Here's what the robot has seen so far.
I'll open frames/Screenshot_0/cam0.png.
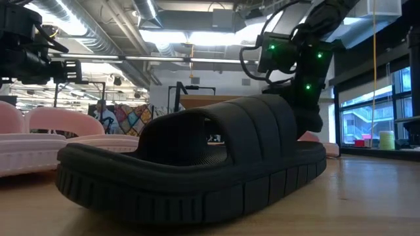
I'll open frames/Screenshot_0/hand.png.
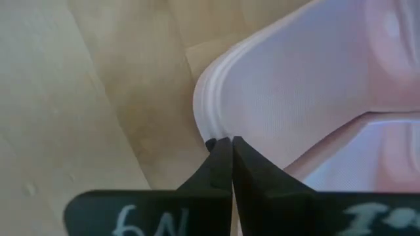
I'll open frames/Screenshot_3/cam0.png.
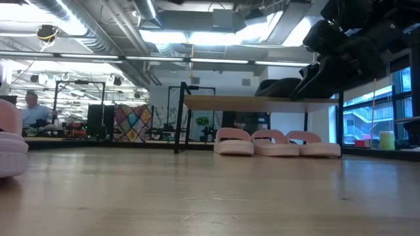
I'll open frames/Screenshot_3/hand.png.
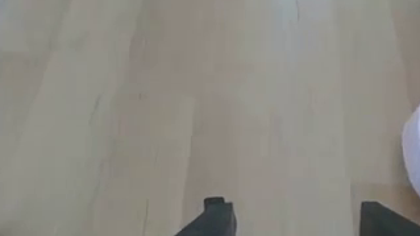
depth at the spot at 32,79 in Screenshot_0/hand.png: 4 inches.
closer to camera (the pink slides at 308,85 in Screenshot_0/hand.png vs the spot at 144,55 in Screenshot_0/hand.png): The spot at 144,55 in Screenshot_0/hand.png.
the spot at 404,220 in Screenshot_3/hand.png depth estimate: 4 inches.
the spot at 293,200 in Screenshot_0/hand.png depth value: 2 inches.
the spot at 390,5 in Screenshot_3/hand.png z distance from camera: 13 inches.
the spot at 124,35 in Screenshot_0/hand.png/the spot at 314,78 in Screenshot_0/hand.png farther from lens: The spot at 314,78 in Screenshot_0/hand.png.
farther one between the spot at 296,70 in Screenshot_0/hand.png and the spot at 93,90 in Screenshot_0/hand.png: The spot at 296,70 in Screenshot_0/hand.png.
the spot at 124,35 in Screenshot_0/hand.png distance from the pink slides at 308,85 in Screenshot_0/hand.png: 5 inches.
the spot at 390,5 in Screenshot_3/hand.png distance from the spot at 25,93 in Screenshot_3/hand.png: 10 inches.
